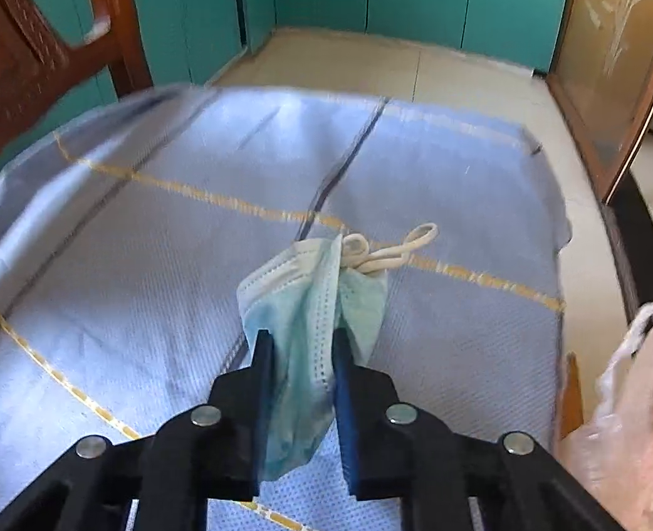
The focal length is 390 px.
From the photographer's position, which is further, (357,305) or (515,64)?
(515,64)

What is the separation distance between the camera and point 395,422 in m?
0.080

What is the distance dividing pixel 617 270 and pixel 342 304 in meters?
0.947

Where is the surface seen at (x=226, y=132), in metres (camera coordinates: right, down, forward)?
(-0.084, -0.111, 0.304)

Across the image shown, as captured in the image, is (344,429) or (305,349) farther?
(305,349)

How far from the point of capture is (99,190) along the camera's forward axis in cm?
26.3

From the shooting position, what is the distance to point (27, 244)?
8.99 inches

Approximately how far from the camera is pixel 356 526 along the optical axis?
12.9 centimetres

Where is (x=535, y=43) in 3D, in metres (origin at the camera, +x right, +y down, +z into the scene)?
(0.903, -0.916, 1.260)

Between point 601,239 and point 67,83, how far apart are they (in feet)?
3.601

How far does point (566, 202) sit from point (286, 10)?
137.9cm

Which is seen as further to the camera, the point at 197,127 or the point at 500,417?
the point at 197,127

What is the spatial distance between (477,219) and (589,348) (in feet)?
2.051

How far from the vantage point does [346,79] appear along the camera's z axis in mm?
1255

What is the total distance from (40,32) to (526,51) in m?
1.705

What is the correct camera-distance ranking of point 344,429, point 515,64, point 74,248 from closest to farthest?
point 344,429 < point 74,248 < point 515,64

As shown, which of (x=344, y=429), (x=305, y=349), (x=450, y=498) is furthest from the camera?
(x=305, y=349)

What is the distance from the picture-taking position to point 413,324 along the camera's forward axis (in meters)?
0.189

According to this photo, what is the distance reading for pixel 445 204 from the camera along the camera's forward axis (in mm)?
242

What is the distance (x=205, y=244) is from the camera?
8.90 inches

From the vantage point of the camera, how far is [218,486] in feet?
0.221

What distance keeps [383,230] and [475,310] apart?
0.238 feet

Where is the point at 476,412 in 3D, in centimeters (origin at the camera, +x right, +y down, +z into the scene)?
(6.9, 6.7, 15.8)
